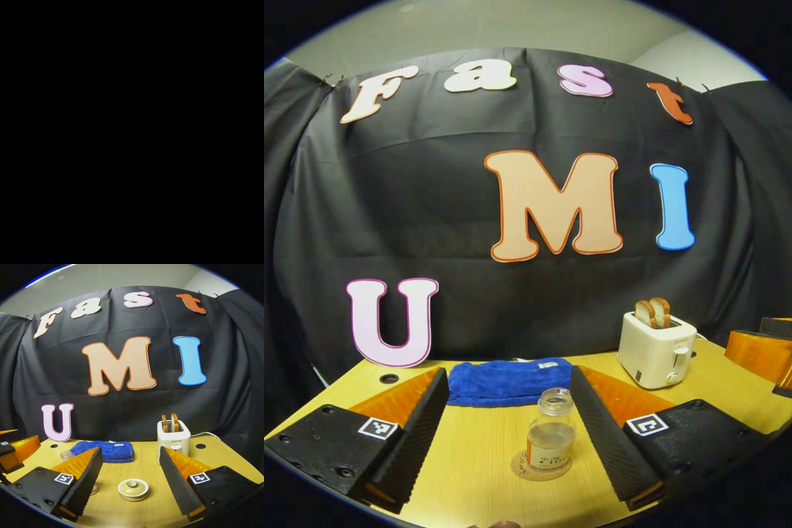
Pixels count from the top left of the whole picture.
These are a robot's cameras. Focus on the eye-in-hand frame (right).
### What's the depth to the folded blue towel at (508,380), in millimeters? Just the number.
434

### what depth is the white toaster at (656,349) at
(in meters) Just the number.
0.386

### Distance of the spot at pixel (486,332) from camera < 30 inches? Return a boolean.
True

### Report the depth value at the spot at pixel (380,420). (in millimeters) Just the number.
59

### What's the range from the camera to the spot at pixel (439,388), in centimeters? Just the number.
11.1

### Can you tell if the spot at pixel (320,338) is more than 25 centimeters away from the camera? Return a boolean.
True

